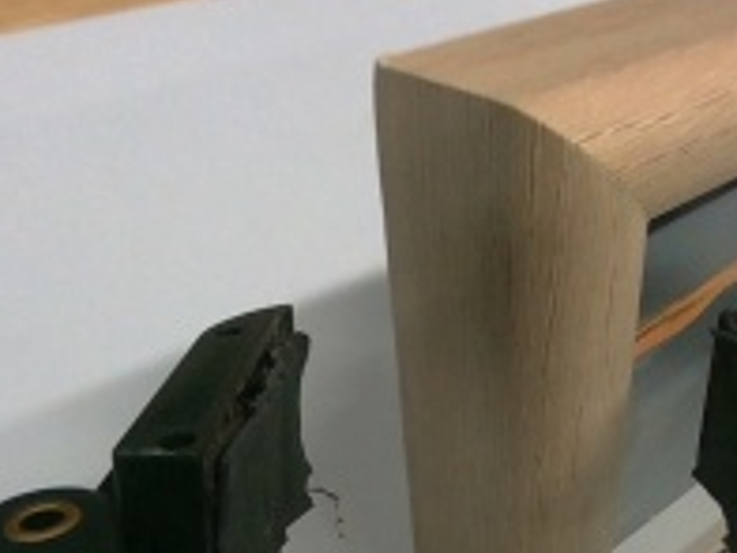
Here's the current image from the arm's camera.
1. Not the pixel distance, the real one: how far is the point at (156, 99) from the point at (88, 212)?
approximately 5.2 centimetres
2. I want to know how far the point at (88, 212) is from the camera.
approximately 22.6 centimetres
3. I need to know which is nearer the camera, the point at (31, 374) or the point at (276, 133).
the point at (31, 374)
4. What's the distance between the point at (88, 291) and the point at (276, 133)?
approximately 8.0 centimetres
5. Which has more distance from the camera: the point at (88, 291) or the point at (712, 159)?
the point at (88, 291)
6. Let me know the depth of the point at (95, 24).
approximately 28.2 centimetres
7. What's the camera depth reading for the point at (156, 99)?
approximately 26.0 centimetres
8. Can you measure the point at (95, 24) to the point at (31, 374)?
approximately 13.9 centimetres
